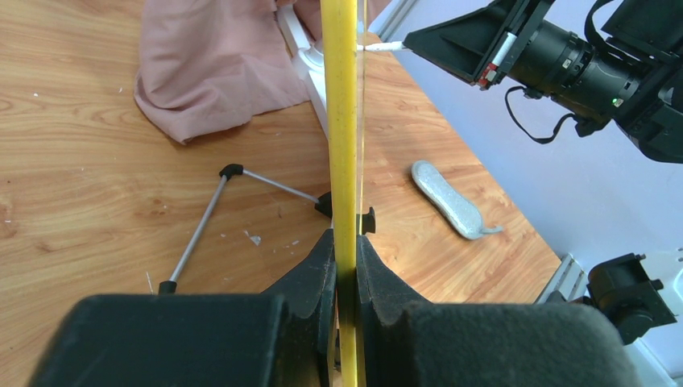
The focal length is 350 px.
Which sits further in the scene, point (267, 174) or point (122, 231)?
point (267, 174)

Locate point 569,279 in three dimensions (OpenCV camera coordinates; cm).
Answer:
(43.1, 15.9, 66.8)

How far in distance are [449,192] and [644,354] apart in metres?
0.519

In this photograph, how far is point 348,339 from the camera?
0.116 m

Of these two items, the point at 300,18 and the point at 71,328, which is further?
the point at 300,18

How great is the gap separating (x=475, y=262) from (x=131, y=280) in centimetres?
43.5

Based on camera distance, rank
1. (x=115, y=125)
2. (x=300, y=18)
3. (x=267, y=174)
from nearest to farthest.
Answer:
(x=115, y=125) → (x=267, y=174) → (x=300, y=18)

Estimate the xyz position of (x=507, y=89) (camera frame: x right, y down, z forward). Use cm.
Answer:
(36.4, -24.4, 78.5)

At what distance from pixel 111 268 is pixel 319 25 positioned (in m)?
0.534

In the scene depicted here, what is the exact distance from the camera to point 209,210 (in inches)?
11.88

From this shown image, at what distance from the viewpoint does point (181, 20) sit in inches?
12.56

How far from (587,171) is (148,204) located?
78.7 centimetres

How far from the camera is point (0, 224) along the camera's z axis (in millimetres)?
213

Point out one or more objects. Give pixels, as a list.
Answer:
- thin wire leg [201,226]

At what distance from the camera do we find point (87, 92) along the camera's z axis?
0.303 metres

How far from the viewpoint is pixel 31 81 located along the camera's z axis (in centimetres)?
28.0

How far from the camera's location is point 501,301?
1.597ft

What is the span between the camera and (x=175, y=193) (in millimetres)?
294
